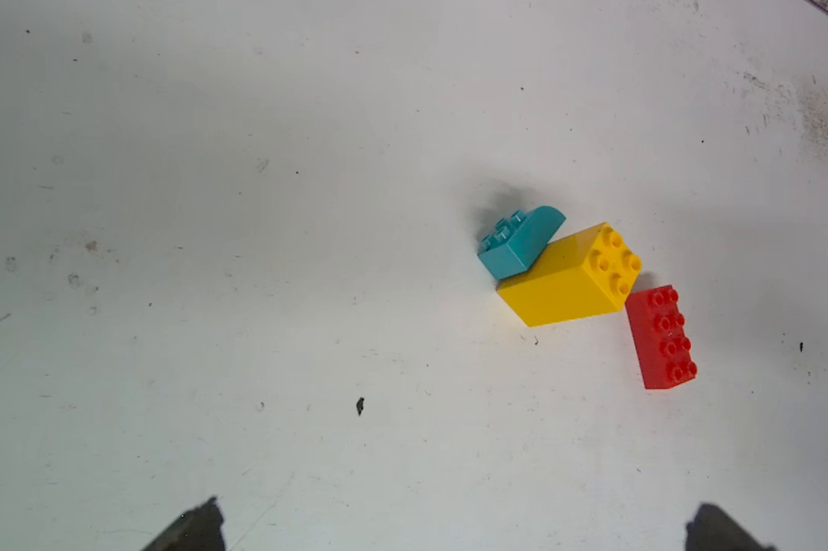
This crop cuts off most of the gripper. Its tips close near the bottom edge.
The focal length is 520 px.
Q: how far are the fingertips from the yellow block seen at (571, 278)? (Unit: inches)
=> 7.3 in
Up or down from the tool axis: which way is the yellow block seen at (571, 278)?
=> down
